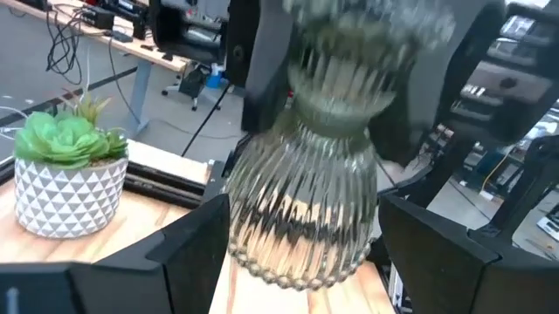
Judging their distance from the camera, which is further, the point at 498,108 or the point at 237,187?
the point at 498,108

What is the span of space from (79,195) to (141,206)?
0.491 ft

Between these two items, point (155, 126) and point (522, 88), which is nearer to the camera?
point (522, 88)

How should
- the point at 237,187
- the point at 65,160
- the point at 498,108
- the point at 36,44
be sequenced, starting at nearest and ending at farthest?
the point at 237,187 < the point at 498,108 < the point at 65,160 < the point at 36,44

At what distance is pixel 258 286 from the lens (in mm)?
476

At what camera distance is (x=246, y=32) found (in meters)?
0.118

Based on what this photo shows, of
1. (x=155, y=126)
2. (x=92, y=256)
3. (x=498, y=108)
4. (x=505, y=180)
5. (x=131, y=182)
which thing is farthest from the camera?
(x=505, y=180)

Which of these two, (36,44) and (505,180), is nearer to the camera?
(36,44)

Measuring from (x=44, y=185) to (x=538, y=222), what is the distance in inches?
202.08

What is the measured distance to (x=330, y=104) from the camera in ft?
0.266

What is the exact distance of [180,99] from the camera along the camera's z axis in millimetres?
3368

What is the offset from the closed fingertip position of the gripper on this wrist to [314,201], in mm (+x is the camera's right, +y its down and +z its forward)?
(1, -5, -15)

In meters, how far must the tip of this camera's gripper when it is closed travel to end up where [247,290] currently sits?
0.407

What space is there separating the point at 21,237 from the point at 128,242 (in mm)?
133

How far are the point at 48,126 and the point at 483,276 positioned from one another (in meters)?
0.463

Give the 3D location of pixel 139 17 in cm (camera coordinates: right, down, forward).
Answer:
(-91.9, -91.6, 180.7)

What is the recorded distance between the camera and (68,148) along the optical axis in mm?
353

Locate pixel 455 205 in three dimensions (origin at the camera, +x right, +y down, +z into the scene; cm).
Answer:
(235.9, 62.3, 381.0)

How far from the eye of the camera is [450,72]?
4.27 inches

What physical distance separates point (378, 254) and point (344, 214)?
25.05 inches

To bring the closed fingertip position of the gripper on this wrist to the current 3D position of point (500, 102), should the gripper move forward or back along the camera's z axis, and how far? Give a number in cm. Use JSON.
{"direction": "forward", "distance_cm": 2.4}

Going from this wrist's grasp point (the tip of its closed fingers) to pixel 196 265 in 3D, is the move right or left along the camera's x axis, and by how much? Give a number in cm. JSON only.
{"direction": "left", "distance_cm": 3.3}

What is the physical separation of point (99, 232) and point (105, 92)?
2.668 metres

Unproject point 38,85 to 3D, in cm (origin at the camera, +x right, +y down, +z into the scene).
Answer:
(-207.9, -63.9, 239.5)

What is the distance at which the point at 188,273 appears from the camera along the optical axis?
0.069 m

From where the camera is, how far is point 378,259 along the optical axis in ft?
2.164

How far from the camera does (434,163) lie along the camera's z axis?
55.1 cm
